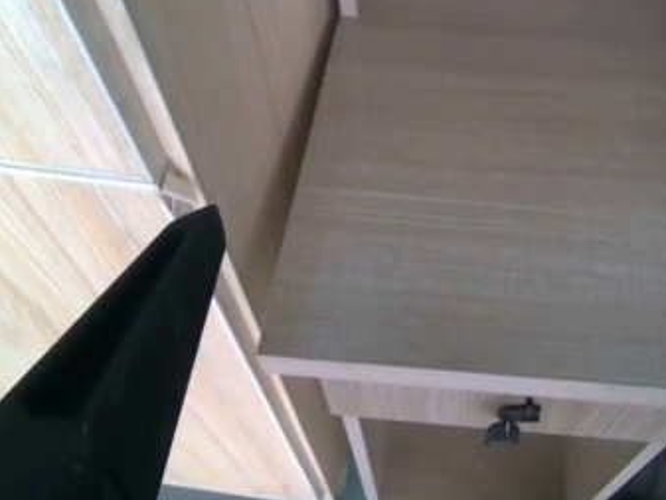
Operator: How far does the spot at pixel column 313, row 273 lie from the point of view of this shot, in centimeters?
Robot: about 43 centimeters
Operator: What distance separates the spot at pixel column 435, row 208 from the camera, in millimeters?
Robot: about 453 millimeters
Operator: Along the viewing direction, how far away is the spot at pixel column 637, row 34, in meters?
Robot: about 0.54 meters
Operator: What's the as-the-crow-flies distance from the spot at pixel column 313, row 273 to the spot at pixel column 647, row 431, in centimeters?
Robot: about 28 centimeters
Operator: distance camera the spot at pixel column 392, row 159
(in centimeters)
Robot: about 48 centimeters
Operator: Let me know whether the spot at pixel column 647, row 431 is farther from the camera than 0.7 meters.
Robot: nope
